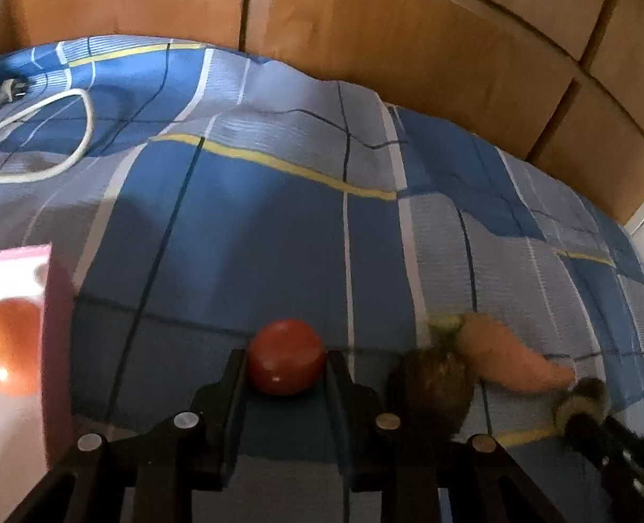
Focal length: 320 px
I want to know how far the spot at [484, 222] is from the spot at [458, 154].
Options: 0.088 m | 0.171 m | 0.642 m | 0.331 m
0.088 m
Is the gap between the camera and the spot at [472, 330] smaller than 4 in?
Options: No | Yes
No
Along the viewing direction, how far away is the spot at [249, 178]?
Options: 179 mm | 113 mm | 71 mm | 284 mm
179 mm
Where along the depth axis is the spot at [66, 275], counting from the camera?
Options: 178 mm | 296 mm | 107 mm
107 mm
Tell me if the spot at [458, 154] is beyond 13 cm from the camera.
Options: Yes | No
Yes
